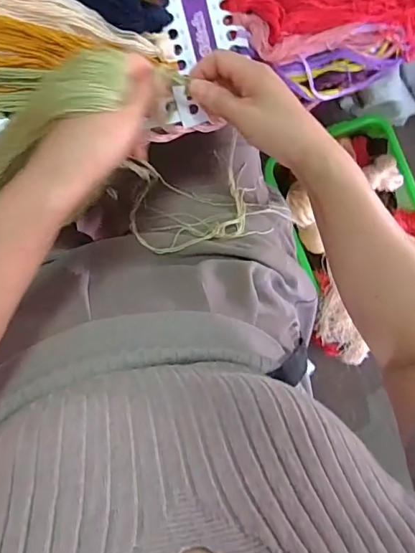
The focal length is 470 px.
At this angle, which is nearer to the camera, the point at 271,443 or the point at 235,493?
the point at 235,493

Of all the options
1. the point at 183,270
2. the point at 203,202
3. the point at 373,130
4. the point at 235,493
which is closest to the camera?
the point at 235,493

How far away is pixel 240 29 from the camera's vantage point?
16.06 inches

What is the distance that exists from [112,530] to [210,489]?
0.052m

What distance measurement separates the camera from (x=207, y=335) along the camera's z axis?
425mm

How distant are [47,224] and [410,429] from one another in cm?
32.4

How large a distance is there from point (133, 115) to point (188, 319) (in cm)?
18.7

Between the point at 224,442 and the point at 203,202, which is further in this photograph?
the point at 203,202

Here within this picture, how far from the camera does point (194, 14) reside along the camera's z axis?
0.392m

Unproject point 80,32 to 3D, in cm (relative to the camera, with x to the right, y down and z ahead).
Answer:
(-10.5, -20.3, 36.5)

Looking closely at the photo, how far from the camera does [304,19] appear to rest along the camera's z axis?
0.415 m

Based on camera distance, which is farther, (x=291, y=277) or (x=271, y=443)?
(x=291, y=277)

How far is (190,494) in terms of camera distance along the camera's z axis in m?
0.252

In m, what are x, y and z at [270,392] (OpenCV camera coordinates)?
(0.042, 0.075, 0.322)

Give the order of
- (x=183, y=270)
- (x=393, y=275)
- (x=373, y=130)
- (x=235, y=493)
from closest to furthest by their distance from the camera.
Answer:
(x=235, y=493) < (x=393, y=275) < (x=183, y=270) < (x=373, y=130)

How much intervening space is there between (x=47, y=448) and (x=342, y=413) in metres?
0.995

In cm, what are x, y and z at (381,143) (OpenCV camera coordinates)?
(37.6, -28.8, 97.6)

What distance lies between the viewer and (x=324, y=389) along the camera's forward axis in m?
1.178

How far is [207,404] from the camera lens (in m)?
0.313

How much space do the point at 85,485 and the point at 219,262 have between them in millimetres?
282

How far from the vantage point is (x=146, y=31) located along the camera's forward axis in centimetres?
37.6

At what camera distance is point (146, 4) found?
14.57 inches

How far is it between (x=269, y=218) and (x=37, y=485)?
40.2 cm
